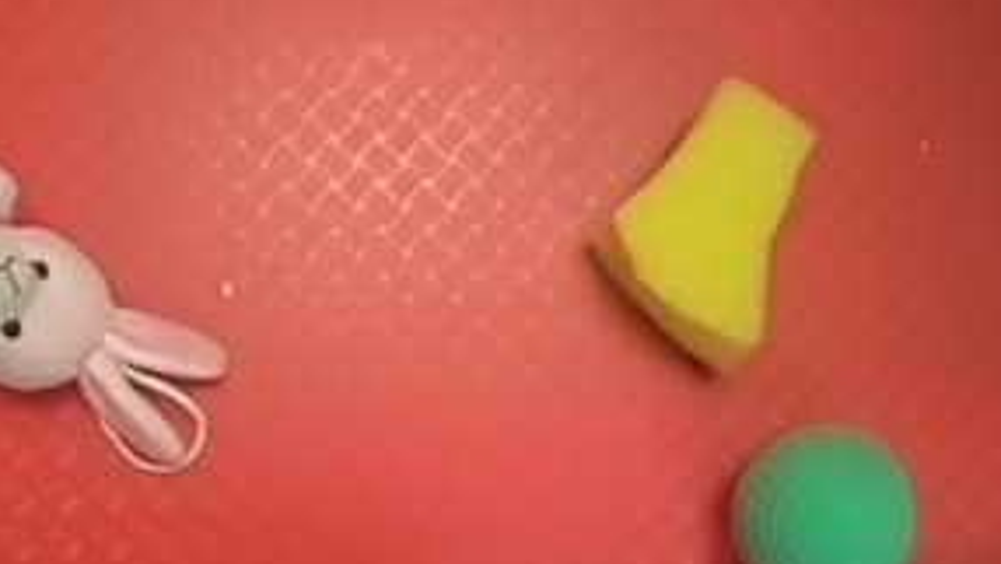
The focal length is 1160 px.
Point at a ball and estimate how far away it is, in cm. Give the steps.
Position in the image: (824, 513)
Edges: (736, 516), (915, 516)
Apparent size = 915 - 736 = 179 px
Physical size ≈ 4.0 cm
Depth = focal length * physical size / apparent size = 1160 * 4.0 / 179 = 25.9 cm
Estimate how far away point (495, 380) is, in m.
0.289
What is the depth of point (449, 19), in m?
0.295
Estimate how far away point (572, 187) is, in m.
0.292
